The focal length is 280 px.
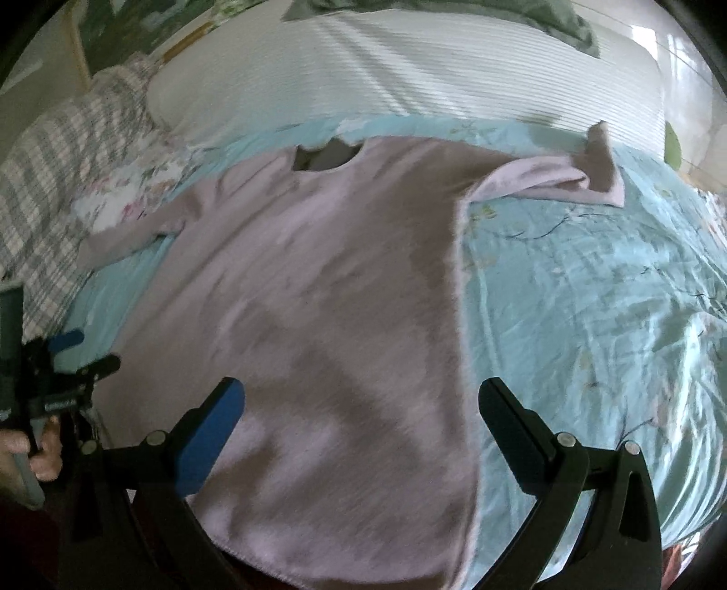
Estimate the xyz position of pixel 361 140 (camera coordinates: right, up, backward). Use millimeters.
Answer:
(3, 276, -424)

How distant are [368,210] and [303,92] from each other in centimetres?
43.4

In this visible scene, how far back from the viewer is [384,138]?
15.24 inches

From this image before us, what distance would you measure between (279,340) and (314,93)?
1.838 ft

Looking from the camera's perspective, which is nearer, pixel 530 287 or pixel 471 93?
pixel 530 287

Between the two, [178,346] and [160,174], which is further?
[160,174]

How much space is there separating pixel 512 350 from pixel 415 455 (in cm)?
11.3

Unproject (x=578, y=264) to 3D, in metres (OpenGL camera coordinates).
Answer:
(0.223, 0.037, -0.221)

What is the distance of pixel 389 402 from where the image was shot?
0.199 metres

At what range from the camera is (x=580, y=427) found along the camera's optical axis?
15.3 centimetres

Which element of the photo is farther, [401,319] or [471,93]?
[471,93]

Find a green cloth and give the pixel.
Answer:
(545, 17)

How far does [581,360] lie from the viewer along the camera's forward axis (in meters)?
0.179

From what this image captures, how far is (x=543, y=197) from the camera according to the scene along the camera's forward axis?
274 mm

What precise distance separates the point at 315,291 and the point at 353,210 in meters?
0.116

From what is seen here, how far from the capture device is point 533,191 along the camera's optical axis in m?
0.281

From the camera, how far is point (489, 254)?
0.253m

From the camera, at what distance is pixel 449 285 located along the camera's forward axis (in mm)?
238
